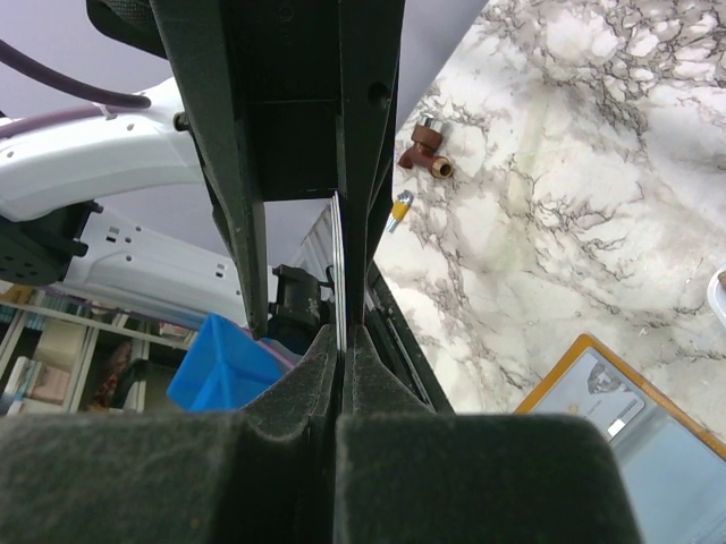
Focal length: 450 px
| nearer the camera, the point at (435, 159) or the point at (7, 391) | the point at (435, 159) |
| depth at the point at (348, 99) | 14.6 cm |
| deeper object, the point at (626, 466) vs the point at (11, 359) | the point at (11, 359) |
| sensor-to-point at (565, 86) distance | 45.5 cm |
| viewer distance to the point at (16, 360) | 209.6 cm |
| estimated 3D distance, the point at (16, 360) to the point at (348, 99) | 260.4 cm |
